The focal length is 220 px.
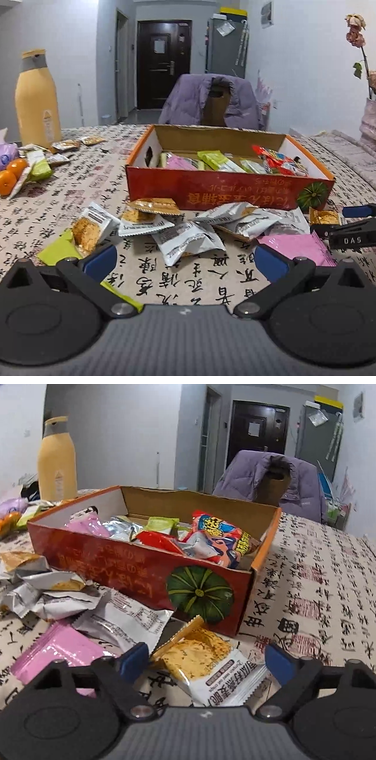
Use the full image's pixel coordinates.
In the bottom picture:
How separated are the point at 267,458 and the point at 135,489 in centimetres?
85.1

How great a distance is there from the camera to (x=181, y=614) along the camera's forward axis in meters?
0.198

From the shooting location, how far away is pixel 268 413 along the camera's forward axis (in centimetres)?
342.0

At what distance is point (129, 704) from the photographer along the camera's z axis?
5.6 centimetres

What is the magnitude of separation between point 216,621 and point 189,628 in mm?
37

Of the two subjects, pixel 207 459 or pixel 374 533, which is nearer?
pixel 374 533

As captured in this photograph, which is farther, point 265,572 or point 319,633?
point 265,572

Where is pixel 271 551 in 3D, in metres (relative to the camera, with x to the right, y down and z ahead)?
(0.135, -0.036, 0.344)

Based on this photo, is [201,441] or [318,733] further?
[201,441]

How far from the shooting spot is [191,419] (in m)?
2.569

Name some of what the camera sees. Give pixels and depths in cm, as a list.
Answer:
- pink packet (55,653): 13.9 cm
- open red cardboard box (112,564): 20.8 cm
- gold-and-white cracker packet (206,662): 13.4 cm

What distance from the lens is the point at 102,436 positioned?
2.725 m

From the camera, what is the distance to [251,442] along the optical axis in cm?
388.5

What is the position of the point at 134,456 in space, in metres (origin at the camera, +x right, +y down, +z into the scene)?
(-0.777, -1.624, 2.728)

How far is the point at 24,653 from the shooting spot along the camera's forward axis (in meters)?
0.141

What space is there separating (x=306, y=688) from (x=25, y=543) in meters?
0.502

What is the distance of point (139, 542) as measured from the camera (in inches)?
7.81

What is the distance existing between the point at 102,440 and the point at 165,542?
351.4cm
